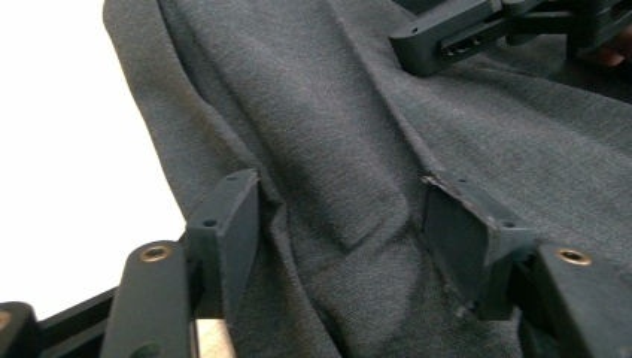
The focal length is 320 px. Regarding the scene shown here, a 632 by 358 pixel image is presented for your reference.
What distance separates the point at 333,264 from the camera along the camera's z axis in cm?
9.7

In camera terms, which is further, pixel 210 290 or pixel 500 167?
pixel 500 167

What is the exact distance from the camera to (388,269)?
0.309 ft

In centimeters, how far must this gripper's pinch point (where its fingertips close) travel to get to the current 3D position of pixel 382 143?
3.4

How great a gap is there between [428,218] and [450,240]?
13mm

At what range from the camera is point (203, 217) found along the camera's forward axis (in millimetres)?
71

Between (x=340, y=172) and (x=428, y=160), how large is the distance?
0.127ft

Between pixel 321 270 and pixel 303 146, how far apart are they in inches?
1.61

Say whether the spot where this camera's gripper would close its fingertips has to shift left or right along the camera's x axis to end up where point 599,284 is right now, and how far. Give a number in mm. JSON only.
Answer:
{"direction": "right", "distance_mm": 42}

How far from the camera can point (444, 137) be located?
0.469ft

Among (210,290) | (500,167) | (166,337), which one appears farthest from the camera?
(500,167)

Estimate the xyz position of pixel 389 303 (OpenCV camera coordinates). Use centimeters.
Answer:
(2.0, 3.4, 9.0)

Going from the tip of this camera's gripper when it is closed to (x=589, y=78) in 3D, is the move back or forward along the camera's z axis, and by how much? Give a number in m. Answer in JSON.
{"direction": "forward", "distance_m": 0.064}

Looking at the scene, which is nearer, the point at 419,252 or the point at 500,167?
the point at 419,252

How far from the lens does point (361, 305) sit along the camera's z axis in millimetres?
90

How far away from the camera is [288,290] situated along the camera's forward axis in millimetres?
93

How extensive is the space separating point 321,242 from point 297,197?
0.058 feet

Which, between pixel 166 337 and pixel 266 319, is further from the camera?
pixel 266 319

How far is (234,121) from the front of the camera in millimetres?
127

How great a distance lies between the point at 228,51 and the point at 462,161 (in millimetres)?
109

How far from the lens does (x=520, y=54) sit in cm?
18.7

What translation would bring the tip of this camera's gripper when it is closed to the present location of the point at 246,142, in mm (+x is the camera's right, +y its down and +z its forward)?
(-36, -21, 7)

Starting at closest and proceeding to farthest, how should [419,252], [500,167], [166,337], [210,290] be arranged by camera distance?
[166,337] < [210,290] < [419,252] < [500,167]

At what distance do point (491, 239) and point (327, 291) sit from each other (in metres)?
0.05

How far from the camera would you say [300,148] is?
110mm

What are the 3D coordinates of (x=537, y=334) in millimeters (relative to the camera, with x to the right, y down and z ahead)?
(42, 29, 61)

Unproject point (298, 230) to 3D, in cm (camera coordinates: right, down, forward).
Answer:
(-0.6, 1.6, 10.4)
